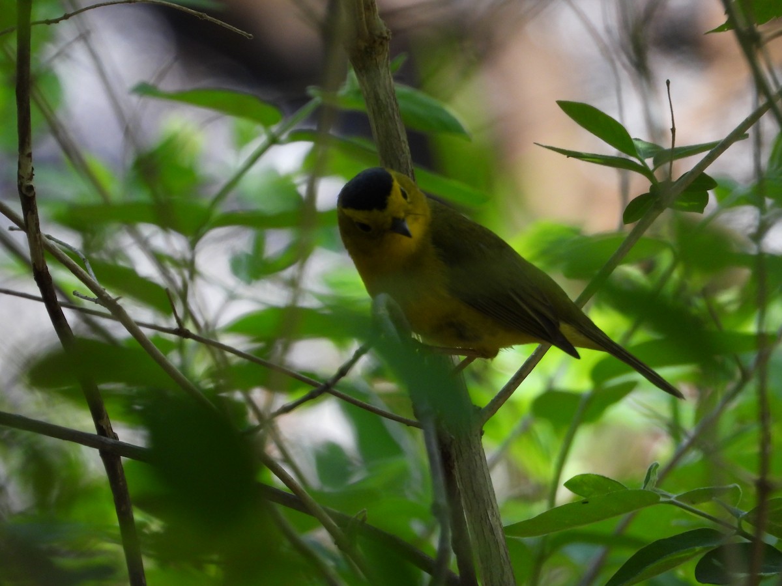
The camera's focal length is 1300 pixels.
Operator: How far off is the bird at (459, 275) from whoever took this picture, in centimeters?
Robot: 35.2 centimeters
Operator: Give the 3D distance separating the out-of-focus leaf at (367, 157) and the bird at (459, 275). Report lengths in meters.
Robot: 0.054 meters
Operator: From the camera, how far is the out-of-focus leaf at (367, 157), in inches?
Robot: 12.3 inches
